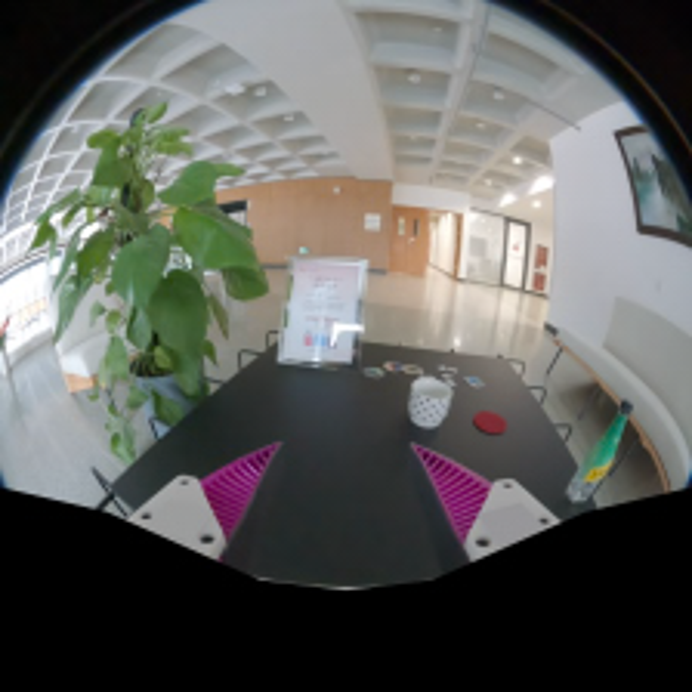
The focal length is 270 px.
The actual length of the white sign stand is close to 32.0 cm.
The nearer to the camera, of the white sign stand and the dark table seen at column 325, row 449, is the dark table.
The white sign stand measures 21.6 cm across.
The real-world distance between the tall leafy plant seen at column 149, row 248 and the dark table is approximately 54.5 cm.
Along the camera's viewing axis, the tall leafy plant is 42.2 cm out.
